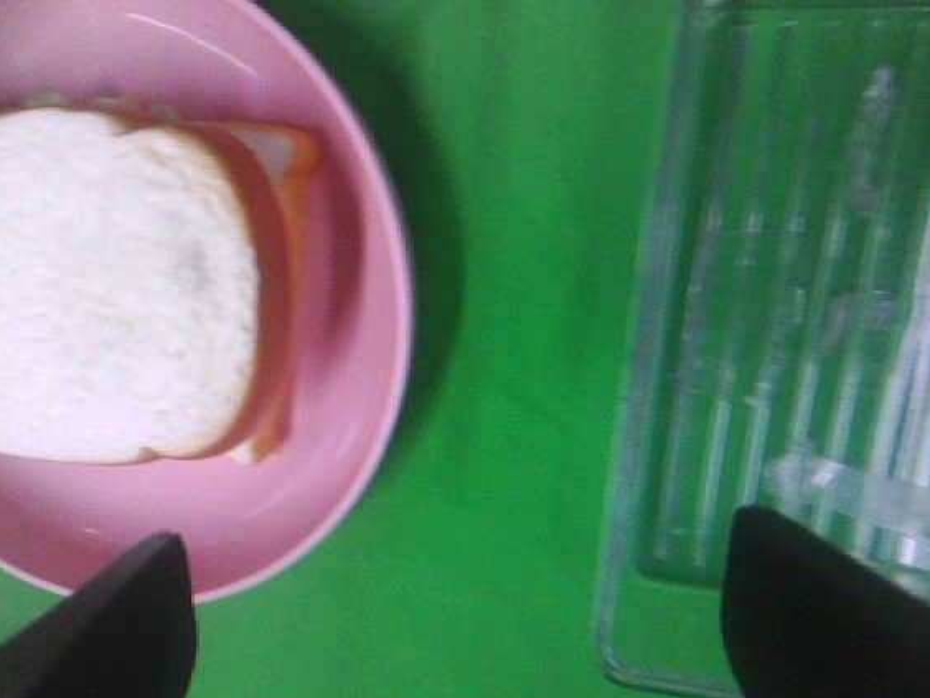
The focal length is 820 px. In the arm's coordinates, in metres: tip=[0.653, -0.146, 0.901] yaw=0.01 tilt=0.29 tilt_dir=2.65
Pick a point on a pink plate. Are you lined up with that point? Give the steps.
Pink plate: pixel (48, 520)
Going straight down, the gripper lands at: (550, 364)
Gap right in the picture ≈ -0.176 m
Gap up in the picture ≈ -0.066 m
Picture right, in the arm's axes = (cos(yaw), sin(yaw)) = (cos(0.01), sin(0.01)) = (1.000, 0.010)
Picture up, in the arm's axes = (-sin(yaw), cos(yaw)) = (-0.010, 1.000)
Move = gap right * picture right + gap up * picture up = -0.176 * (1.000, 0.010) + (-0.066) * (-0.010, 1.000) = (-0.175, -0.068) m
New position = tip + move = (0.653, -0.146) + (-0.175, -0.068) = (0.478, -0.214) m
Length of the move = sqrt((-0.175)^2 + (-0.068)^2) = 0.188 m
Lined up (within 0.02 m)? 0.188 >= 0.02, so no
